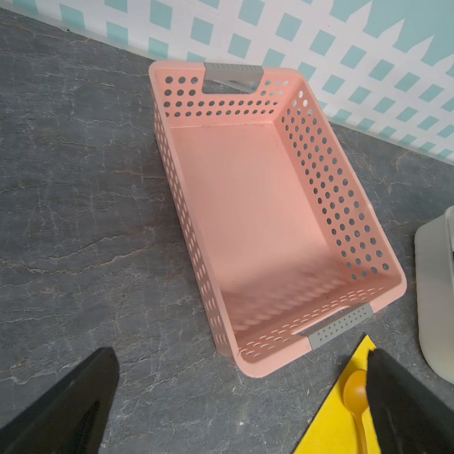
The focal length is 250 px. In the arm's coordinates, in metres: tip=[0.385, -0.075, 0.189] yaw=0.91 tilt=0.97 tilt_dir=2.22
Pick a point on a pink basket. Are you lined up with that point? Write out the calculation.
Pink basket: pixel (296, 265)
Spot straight below the gripper: (172, 358)
Offset right in the image: about 0.146 m
Offset up in the image: about 0.098 m
Image right, in the arm's axes = (cos(yaw), sin(yaw)) = (cos(0.91), sin(0.91)) = (0.614, 0.790)
Image up, in the arm's axes = (-sin(yaw), cos(yaw)) = (-0.790, 0.614)
Move = offset right * image right + offset up * image up = 0.146 * (0.614, 0.790) + 0.098 * (-0.790, 0.614) = (0.012, 0.176) m
Target = tip + move = (0.385, -0.075) + (0.012, 0.176) = (0.397, 0.101) m
Length of the move = sqrt(0.012^2 + 0.176^2) = 0.176 m
Lined up (within 0.02 m)? 0.176 >= 0.02, so no
